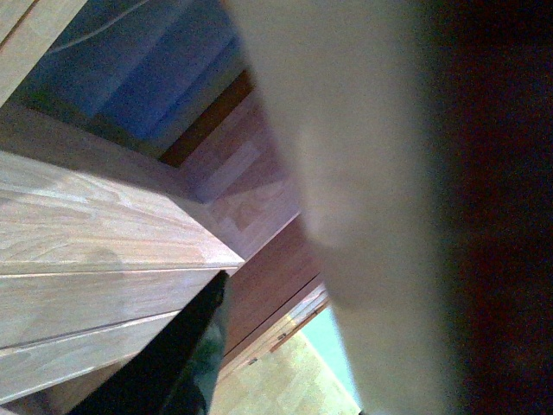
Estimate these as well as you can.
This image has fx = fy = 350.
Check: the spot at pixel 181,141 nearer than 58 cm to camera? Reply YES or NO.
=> NO
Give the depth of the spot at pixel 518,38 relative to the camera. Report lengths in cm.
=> 13.1 cm
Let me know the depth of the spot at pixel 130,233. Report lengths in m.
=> 0.475 m
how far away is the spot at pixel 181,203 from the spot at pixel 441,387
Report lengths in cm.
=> 66.5 cm
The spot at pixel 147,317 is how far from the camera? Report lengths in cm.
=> 62.6 cm
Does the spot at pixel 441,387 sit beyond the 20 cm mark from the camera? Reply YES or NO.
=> NO
